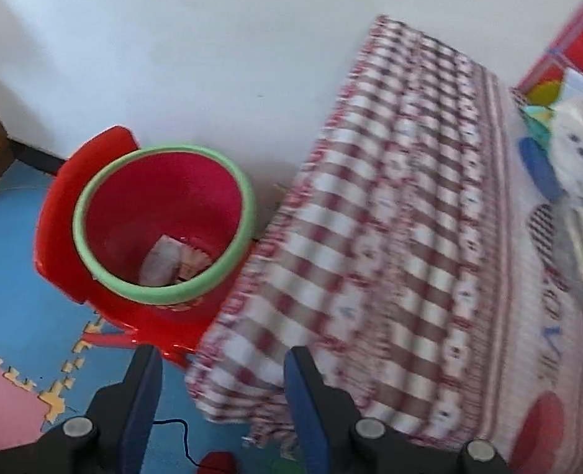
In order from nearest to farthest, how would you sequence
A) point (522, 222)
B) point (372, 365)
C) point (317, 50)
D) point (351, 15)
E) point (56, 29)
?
point (372, 365), point (522, 222), point (351, 15), point (317, 50), point (56, 29)

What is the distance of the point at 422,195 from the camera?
258mm

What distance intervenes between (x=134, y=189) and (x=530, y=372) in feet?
1.90

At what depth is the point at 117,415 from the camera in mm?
75

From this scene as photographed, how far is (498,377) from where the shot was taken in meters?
0.21

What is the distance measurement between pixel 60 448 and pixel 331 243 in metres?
0.18

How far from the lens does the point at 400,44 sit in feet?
1.14

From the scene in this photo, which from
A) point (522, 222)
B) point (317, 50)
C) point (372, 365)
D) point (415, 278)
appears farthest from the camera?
point (317, 50)

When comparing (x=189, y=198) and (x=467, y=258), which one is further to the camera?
(x=189, y=198)

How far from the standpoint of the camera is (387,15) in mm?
379

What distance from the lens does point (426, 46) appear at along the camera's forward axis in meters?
0.36

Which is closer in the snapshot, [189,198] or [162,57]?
[162,57]

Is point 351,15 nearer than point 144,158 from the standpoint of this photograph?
Yes

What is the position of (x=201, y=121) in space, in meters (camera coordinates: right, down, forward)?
(-0.151, -0.203, 0.631)

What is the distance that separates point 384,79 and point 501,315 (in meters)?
0.21

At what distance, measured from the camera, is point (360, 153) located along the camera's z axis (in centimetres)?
25.5

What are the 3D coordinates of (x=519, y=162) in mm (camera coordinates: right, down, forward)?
(224, -73, 318)

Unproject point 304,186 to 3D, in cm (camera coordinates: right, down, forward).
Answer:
(0.9, -3.2, 24.4)

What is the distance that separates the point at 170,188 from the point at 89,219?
0.16m

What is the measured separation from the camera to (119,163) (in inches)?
20.67

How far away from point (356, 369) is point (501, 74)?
0.40 meters

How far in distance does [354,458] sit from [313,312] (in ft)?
0.42

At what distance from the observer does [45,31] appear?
0.51 meters
